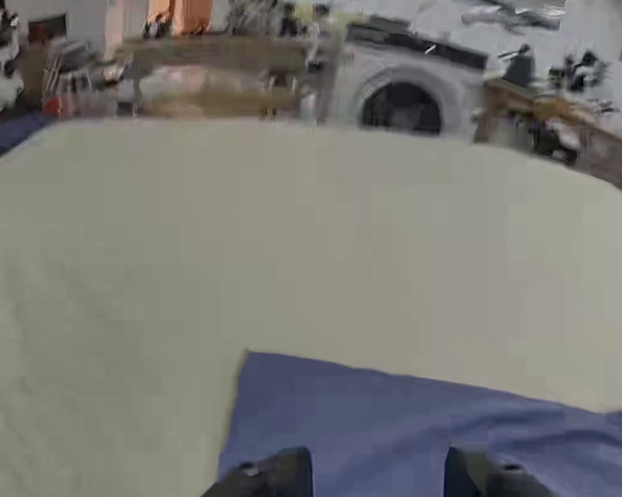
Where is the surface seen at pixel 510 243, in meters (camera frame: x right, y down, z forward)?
(0.274, -0.015, 0.421)

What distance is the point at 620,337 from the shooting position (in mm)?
286

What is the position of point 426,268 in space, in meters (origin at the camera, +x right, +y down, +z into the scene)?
(0.121, 0.020, 0.347)

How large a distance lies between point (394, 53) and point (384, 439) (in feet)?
4.28

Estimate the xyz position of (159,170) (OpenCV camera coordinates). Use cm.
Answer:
(-22.1, -11.6, 46.6)

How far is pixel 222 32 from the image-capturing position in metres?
1.18

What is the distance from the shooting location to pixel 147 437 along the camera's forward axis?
17.5 centimetres

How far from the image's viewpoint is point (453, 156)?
2.311 feet

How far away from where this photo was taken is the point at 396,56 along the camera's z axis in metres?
1.15

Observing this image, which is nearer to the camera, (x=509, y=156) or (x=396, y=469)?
(x=396, y=469)

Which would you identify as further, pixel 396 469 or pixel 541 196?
pixel 541 196

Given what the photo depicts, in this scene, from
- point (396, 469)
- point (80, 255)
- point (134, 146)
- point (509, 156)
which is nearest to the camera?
point (396, 469)

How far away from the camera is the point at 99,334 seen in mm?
231

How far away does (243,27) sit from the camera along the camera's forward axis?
1.26 meters

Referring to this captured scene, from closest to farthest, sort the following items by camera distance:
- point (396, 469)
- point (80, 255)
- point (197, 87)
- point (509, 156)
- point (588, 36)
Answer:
point (396, 469), point (80, 255), point (509, 156), point (197, 87), point (588, 36)

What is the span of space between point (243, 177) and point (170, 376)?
313mm

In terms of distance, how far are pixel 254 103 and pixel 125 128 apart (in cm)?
88.9

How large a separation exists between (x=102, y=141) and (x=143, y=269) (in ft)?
1.38

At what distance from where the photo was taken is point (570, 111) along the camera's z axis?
1217 mm

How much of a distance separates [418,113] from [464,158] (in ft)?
2.36

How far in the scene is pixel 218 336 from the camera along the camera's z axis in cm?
24.7

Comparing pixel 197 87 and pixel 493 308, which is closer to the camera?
pixel 493 308

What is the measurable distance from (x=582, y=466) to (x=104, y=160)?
0.70 meters
